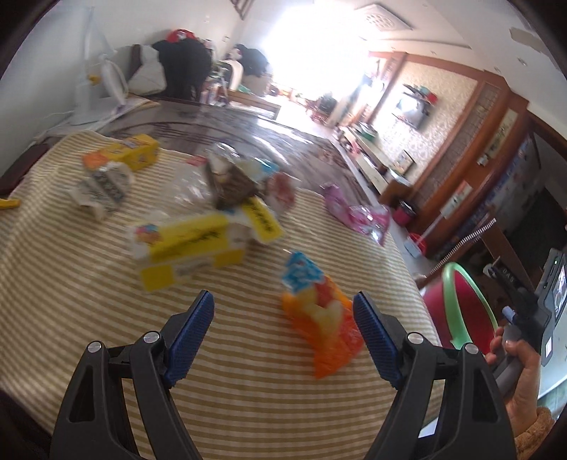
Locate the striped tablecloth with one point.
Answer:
(71, 276)

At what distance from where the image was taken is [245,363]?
17.2 centimetres

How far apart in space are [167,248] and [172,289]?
4.6 cm

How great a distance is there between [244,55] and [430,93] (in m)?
2.74

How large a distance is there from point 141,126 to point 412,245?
2.34 meters

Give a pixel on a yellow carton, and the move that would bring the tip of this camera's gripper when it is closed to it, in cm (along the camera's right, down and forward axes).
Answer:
(184, 251), offset (-9.2, -2.2, 6.0)

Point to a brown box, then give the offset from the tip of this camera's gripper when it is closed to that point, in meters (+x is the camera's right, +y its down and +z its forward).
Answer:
[236, 186], offset (-0.050, -0.090, 0.095)

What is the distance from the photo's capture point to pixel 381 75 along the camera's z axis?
10.194 ft

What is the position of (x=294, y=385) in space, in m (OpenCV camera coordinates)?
(0.010, 0.139, 0.172)

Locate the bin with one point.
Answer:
[461, 301]

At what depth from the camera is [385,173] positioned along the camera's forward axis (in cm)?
261.0

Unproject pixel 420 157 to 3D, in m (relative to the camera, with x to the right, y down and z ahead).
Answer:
(1.832, -1.079, 2.344)

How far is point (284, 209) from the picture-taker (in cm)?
32.2

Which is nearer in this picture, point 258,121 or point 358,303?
point 358,303

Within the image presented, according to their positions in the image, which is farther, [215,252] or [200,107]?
[200,107]

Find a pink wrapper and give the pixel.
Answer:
(358, 212)

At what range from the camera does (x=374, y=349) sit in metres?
0.08

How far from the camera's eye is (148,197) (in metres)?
0.26

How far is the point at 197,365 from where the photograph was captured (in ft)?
0.51

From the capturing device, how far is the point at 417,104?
7.584ft

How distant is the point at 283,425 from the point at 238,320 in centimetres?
11.4

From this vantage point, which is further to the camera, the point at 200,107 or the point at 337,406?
the point at 200,107
